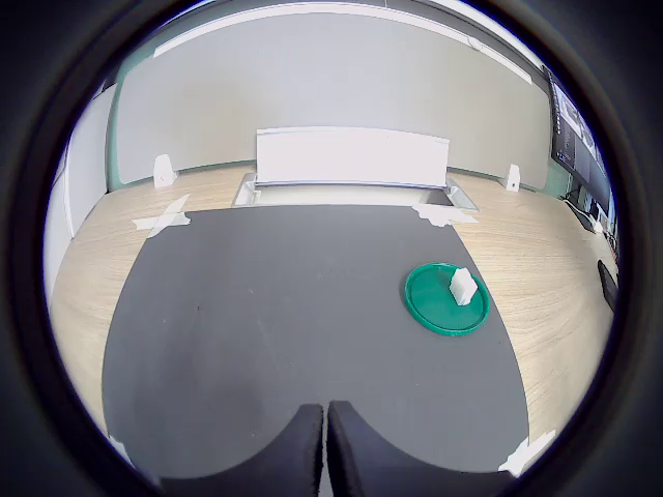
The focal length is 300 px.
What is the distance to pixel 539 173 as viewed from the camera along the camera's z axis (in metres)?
0.45

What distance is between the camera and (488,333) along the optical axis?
0.21 metres

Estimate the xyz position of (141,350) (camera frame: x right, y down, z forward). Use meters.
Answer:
(-0.170, 0.083, 0.179)

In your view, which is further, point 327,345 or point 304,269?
point 304,269

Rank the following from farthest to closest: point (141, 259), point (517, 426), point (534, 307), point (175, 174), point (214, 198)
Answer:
point (175, 174) → point (214, 198) → point (141, 259) → point (534, 307) → point (517, 426)

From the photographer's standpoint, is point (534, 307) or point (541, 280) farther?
point (541, 280)

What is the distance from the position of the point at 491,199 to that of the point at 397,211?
0.21 m

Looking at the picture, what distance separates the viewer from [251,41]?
284 mm

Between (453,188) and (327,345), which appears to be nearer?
(327,345)

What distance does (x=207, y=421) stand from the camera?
14.6 centimetres

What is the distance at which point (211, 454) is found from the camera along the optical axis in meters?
0.12

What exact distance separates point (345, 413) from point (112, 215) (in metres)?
0.52

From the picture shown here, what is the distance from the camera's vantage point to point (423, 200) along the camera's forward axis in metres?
0.44

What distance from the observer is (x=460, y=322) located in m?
0.22

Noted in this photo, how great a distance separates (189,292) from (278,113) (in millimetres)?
294

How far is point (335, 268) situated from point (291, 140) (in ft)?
0.78

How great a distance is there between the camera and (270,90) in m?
0.36

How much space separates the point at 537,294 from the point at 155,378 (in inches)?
15.65

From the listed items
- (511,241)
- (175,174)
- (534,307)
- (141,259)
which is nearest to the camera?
(534,307)

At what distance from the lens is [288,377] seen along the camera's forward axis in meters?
0.19

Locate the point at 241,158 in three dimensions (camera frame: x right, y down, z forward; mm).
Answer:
(-150, -159, 431)

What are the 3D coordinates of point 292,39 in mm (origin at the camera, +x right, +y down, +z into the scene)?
(-63, -327, 294)

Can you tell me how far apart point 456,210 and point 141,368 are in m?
0.42
